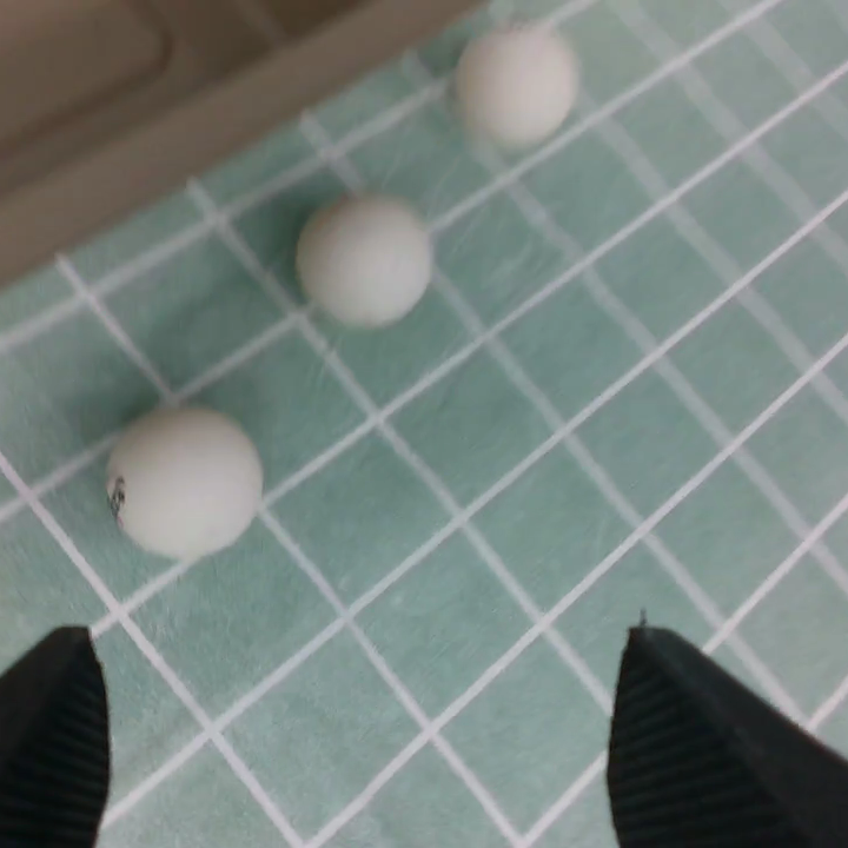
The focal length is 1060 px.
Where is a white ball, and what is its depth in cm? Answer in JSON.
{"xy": [181, 466], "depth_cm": 25.8}
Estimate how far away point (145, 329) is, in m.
0.31
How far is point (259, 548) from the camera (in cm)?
29.5
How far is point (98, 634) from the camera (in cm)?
27.4
